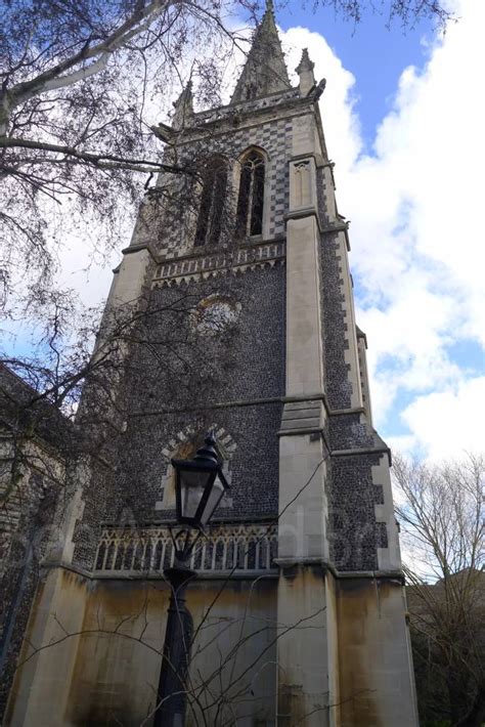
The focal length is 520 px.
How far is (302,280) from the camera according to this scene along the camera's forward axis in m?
11.9

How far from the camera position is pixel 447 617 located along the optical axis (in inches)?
659

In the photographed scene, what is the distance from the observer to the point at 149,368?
450 inches

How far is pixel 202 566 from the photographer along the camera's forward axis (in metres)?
9.02

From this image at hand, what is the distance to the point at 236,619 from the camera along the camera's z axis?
768 cm

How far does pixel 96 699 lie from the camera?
8.45 metres

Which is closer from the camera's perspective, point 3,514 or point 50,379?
point 50,379

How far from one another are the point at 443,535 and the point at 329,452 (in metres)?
11.5

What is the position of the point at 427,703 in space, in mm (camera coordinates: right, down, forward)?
(5945, 10952, 16766)

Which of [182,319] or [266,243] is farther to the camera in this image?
[266,243]

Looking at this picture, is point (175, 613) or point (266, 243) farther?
point (266, 243)

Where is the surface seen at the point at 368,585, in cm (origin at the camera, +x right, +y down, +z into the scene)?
(204, 358, 841)

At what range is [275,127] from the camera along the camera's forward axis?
58.4 ft

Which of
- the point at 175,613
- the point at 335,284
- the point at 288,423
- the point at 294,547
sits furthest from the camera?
the point at 335,284

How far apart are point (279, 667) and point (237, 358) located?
6352 mm

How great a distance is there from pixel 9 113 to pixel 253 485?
718cm

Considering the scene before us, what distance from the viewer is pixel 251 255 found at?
13.7 m

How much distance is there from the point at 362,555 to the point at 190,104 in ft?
44.3

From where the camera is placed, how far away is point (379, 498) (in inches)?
363

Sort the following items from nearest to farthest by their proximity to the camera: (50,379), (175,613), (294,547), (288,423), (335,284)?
(175,613), (50,379), (294,547), (288,423), (335,284)

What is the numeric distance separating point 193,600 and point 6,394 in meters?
4.81

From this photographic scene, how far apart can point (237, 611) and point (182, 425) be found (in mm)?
4103

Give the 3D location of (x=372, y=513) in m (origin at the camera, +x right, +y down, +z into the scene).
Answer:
(2.28, 2.62, 9.11)
